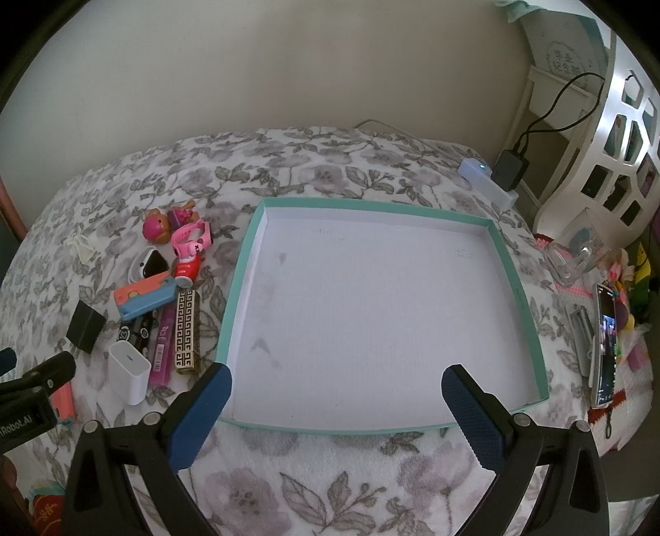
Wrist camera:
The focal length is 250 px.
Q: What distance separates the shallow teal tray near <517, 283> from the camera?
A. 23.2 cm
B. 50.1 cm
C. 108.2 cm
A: A.
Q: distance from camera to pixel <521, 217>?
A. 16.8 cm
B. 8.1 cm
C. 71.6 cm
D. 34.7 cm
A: D.
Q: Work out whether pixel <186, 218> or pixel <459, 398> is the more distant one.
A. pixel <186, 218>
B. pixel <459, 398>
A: A.
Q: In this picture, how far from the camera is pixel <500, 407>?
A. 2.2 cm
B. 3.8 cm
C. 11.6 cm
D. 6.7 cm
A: D.
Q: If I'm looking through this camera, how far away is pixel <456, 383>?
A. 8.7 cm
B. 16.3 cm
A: A.
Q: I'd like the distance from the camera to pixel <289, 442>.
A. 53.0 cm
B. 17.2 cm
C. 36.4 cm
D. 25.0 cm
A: B.
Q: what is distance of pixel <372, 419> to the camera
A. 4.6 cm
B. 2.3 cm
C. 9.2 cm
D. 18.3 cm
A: D.
